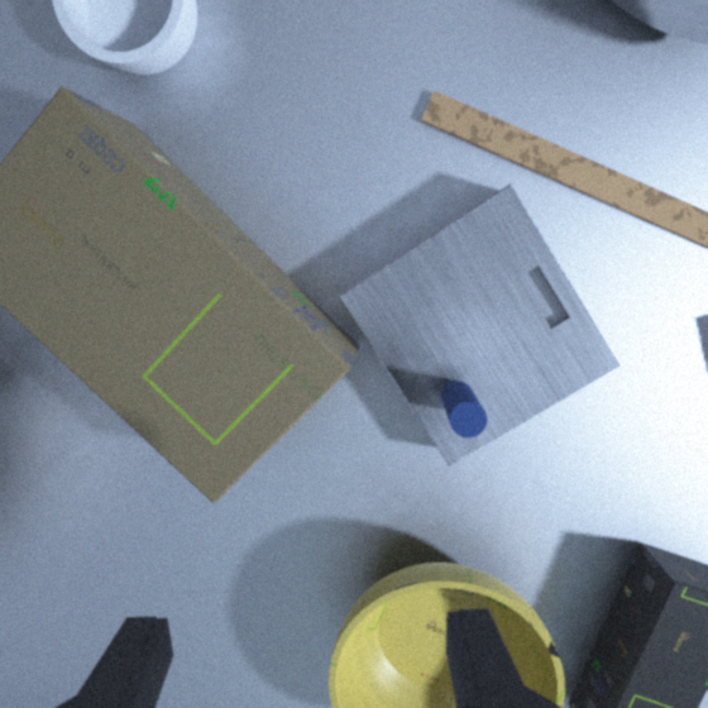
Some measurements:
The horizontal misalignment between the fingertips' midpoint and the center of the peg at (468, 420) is 44 mm.
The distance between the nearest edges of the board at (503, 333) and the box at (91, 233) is 6 mm.
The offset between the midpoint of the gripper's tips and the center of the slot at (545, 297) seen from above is 87 mm.
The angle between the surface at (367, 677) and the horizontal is 50°.
